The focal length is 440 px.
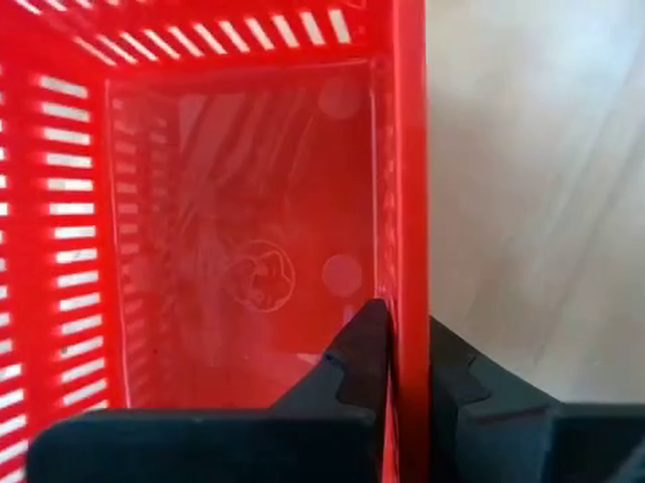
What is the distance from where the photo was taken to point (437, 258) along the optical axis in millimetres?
123

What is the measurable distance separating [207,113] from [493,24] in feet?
0.291

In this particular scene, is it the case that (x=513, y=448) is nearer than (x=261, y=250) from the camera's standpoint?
Yes

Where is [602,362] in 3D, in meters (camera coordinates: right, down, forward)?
(0.077, 0.034, 0.113)

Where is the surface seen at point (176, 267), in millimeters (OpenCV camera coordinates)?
(-48, 9, 149)

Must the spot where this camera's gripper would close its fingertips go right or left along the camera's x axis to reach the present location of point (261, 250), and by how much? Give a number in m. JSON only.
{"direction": "left", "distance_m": 0.037}

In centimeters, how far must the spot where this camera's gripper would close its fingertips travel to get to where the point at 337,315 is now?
3.1

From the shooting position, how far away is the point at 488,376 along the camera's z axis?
64mm

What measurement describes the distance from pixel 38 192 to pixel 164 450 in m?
0.127

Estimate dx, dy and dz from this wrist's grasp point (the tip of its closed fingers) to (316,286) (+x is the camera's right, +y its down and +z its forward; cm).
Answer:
(-2.0, -0.6, 2.8)

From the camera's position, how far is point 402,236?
0.230 ft

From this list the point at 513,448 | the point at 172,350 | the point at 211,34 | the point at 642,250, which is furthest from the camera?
the point at 172,350

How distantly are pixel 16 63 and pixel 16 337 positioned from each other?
0.257ft

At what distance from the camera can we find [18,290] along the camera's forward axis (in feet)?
0.428

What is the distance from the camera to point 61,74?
142 mm

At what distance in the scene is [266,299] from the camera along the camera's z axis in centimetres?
14.1

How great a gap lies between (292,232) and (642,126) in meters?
0.101

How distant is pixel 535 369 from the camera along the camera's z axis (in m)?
0.118

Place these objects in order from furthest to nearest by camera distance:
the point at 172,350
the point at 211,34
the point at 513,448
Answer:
the point at 172,350, the point at 211,34, the point at 513,448

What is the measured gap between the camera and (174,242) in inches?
5.82

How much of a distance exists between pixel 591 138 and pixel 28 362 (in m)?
0.172

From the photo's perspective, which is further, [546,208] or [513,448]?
[546,208]

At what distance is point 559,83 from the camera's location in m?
0.112

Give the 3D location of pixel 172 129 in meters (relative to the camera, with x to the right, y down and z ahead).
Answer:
(-0.048, -0.036, 0.144)

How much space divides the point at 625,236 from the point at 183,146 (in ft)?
0.437

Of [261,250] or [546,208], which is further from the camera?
[261,250]

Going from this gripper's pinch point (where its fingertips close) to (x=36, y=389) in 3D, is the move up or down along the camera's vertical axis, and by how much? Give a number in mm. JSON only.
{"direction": "down", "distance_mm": 24}
